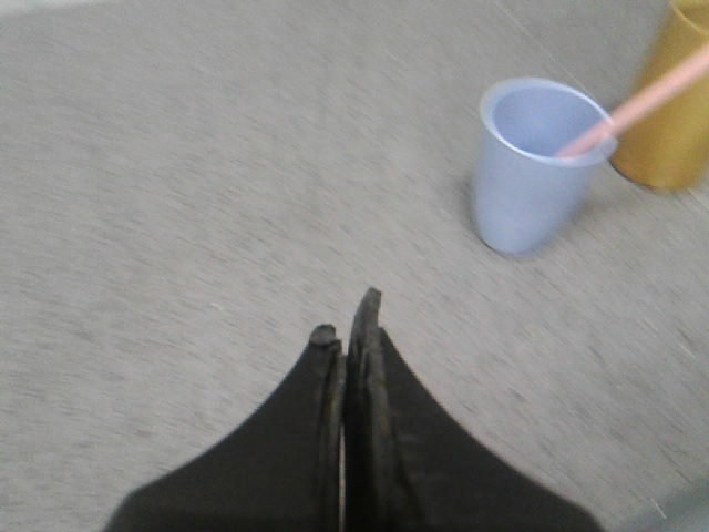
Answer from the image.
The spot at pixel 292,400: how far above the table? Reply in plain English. Its height is 24.0 centimetres.
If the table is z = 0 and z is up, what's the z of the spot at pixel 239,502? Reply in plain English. Its height is 26.1 centimetres.
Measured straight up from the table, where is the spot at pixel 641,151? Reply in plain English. Its height is 2.8 centimetres.
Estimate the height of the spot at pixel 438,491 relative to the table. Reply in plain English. Its height is 25.6 centimetres.
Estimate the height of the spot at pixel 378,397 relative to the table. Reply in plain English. It's 23.9 centimetres up.
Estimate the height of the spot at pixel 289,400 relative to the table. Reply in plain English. It's 24.0 centimetres up.
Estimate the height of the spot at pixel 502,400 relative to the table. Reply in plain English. It's 0.0 centimetres up.
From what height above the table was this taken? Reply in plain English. The camera is at 32.1 centimetres.
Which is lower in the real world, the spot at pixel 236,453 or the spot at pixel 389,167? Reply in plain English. It's the spot at pixel 389,167.
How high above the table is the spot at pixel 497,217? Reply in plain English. It's 3.8 centimetres up.
